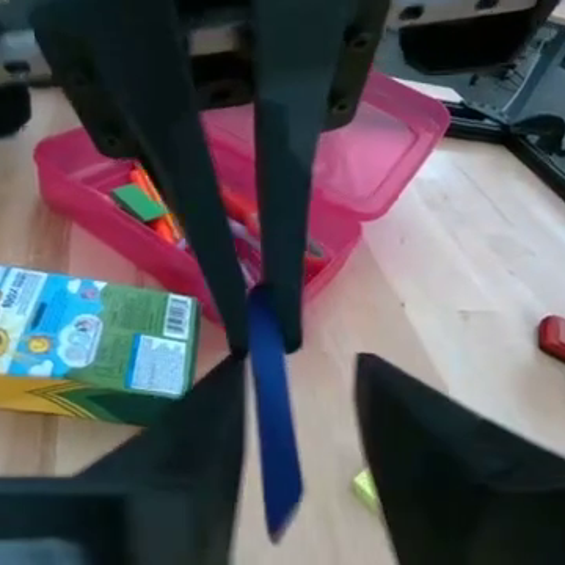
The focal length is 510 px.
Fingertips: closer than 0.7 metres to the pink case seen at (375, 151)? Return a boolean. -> true
